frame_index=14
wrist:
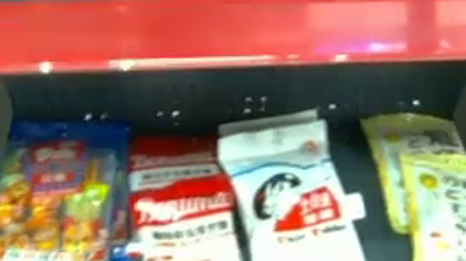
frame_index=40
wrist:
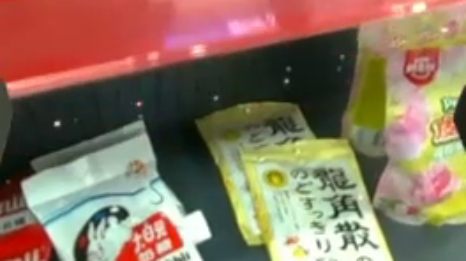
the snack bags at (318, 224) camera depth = 23.9 inches.
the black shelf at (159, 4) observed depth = 8.6 inches.
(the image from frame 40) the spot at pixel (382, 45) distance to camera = 23.3 inches.
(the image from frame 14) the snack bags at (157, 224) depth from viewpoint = 25.9 inches.
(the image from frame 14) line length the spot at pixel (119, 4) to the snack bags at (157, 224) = 15.2 inches.
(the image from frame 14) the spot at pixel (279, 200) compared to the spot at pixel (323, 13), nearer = The spot at pixel (323, 13).
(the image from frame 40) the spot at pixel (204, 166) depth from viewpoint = 26.6 inches.
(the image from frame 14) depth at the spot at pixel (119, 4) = 12.5 inches.
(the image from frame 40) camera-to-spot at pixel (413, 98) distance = 22.0 inches.
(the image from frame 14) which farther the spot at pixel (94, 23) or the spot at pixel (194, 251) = The spot at pixel (194, 251).
